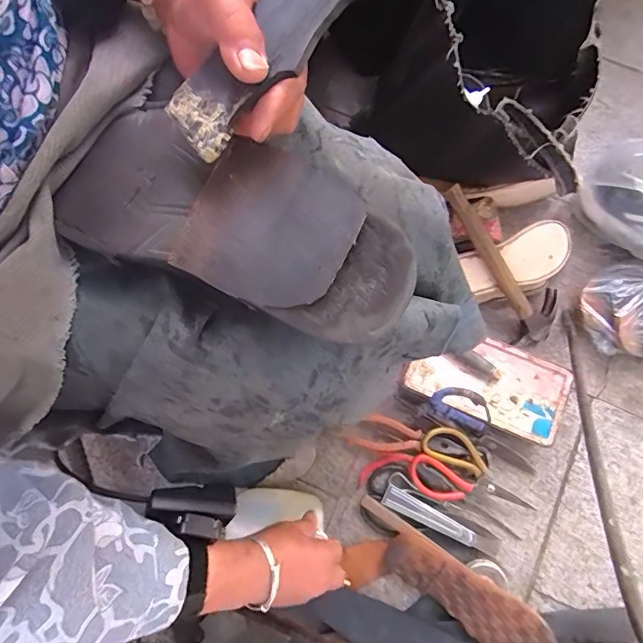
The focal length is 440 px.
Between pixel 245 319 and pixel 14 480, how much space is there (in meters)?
0.183

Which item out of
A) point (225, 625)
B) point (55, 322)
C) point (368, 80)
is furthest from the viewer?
point (368, 80)

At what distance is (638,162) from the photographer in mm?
616

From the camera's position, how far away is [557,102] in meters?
0.648

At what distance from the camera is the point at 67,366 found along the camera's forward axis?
0.278 m

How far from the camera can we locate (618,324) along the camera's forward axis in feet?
2.034

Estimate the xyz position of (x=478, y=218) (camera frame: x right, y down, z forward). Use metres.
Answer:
(0.235, -0.155, 0.652)

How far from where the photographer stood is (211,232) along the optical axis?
0.248 metres

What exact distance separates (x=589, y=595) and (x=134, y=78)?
789mm

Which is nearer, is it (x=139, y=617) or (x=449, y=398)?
(x=139, y=617)

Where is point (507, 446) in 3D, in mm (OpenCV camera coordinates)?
(264, 177, 618)

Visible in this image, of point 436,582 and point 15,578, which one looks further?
point 436,582

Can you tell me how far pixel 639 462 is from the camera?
63.5 cm

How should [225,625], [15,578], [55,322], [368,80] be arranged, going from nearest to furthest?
1. [15,578]
2. [55,322]
3. [225,625]
4. [368,80]

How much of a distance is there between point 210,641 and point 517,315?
0.626m

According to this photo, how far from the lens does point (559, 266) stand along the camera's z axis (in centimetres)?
66.3

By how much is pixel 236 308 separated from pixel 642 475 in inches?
26.48

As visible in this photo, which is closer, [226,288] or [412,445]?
[226,288]

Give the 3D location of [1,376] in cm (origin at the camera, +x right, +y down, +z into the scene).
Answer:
(-20.2, 3.5, 27.6)

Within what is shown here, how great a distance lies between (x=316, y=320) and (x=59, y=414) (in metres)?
0.252

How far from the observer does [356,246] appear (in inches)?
9.54

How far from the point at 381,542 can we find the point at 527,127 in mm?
563

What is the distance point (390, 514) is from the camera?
23.77 inches
